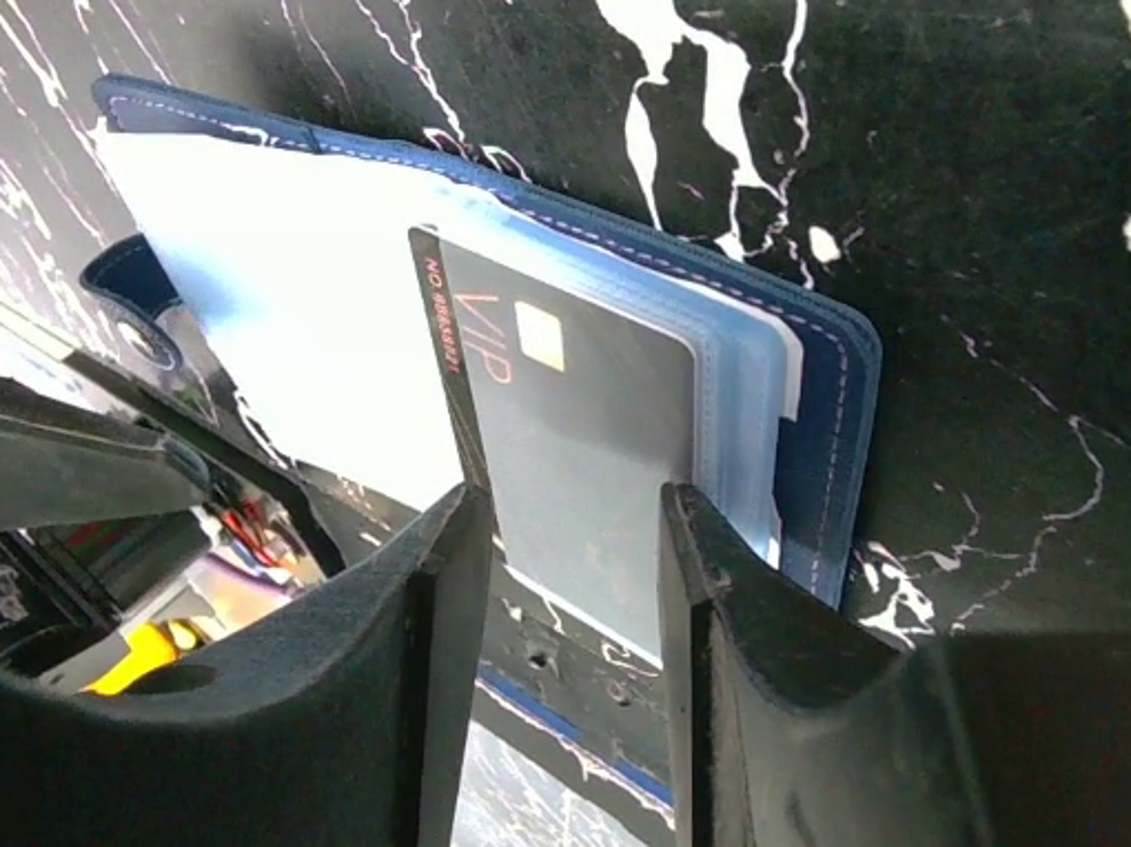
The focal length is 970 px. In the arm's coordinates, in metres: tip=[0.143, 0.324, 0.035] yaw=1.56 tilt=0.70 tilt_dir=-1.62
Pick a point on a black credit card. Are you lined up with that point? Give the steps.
Black credit card: at (566, 378)
Spot straight below the gripper: (613, 457)
Offset right in the picture ≈ -0.009 m
Offset up in the picture ≈ 0.013 m
Picture right, in the arm's axes = (cos(yaw), sin(yaw)) = (cos(1.56), sin(1.56)) = (0.011, 1.000)
Picture up, in the arm's axes = (-sin(yaw), cos(yaw)) = (-1.000, 0.011)
Move = offset right × picture right + offset up × picture up = -0.009 × (0.011, 1.000) + 0.013 × (-1.000, 0.011) = (-0.013, -0.009) m
Target = tip + move = (0.143, 0.324) + (-0.013, -0.009) = (0.130, 0.315) m
Distance to move = √((-0.013)² + (-0.009)²) = 0.016 m
Lined up (within 0.02 m)? 0.016 < 0.02, so yes
